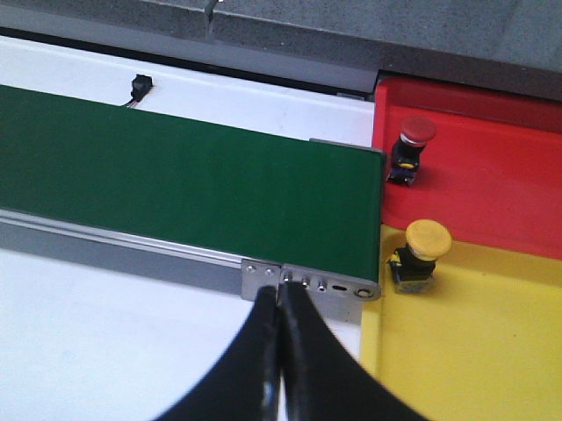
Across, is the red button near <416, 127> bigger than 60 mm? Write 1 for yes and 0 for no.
0
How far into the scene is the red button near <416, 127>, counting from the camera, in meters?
0.449 m
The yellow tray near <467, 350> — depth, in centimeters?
38.0 cm
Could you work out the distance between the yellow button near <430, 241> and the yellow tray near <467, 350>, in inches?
4.2 in
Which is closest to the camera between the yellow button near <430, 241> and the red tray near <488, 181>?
the yellow button
